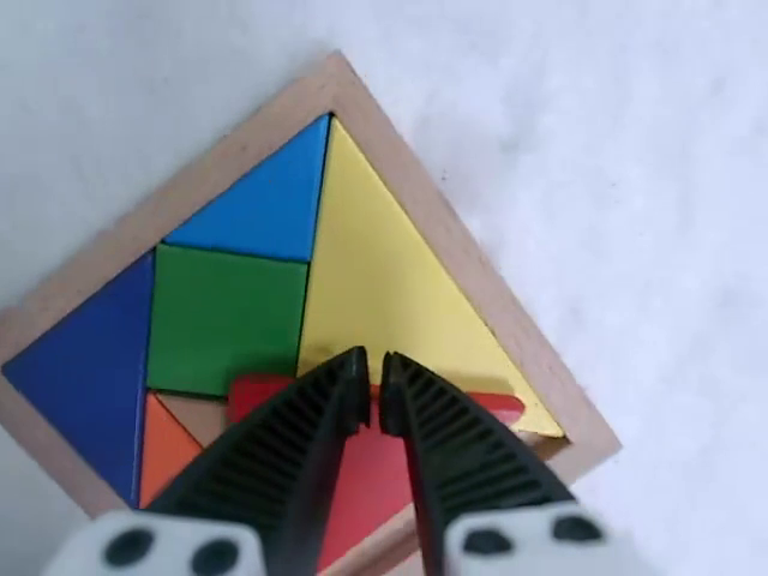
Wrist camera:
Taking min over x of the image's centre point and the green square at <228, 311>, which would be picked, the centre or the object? the object
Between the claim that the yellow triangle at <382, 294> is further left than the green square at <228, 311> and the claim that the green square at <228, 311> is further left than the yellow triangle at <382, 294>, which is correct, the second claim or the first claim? the second claim
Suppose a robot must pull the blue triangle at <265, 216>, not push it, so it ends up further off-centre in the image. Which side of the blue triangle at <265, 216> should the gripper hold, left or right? left
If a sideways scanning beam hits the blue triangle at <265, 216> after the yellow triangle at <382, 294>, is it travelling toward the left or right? left
